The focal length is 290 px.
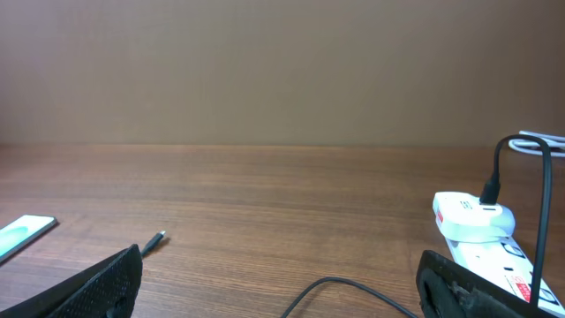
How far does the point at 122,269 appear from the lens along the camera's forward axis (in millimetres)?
83

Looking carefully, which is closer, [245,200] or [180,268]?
[180,268]

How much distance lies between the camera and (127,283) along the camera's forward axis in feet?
0.282

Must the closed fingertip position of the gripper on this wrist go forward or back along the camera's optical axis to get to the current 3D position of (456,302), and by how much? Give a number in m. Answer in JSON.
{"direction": "back", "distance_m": 0.020}

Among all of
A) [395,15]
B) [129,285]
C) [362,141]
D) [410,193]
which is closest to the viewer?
[129,285]

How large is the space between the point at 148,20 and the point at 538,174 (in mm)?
773

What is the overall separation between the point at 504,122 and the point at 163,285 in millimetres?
647

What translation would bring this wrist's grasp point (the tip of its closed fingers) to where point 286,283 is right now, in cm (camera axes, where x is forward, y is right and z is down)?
(21.5, 0.8, 10.1)

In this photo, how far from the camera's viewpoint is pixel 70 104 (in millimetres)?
717

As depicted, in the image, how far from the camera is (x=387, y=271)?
0.314 metres

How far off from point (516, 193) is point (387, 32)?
0.337 meters

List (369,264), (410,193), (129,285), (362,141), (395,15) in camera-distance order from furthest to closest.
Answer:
(362,141) > (395,15) > (410,193) > (369,264) > (129,285)

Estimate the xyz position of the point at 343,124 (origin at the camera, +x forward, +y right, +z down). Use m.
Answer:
(0.609, 0.137, -0.073)

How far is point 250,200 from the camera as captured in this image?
46.2cm

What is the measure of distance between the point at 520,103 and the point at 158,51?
728mm

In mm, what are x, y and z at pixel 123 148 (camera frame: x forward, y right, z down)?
(709, -389, -24)

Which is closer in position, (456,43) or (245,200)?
(245,200)

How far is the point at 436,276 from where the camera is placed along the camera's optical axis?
0.275 ft

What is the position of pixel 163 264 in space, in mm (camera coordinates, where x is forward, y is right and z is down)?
(347, -141, 130)

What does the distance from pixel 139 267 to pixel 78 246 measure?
382mm

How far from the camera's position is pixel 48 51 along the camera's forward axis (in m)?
0.660

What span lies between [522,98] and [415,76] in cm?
19.8

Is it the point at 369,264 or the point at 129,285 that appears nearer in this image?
the point at 129,285

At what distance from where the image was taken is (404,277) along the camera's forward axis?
11.99 inches

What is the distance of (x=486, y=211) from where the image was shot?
0.992 ft

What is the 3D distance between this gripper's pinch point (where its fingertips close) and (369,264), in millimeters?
265

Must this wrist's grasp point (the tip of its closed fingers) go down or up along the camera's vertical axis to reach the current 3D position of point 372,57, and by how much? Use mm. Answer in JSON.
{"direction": "up", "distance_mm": 226}
